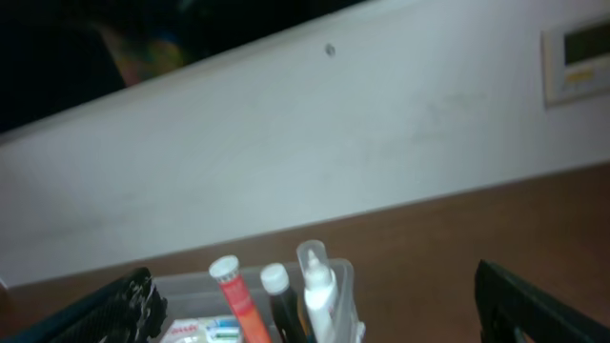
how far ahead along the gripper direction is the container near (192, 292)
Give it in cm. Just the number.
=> 25.5
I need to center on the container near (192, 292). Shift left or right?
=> left
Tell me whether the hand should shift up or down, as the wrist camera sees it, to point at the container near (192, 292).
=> down
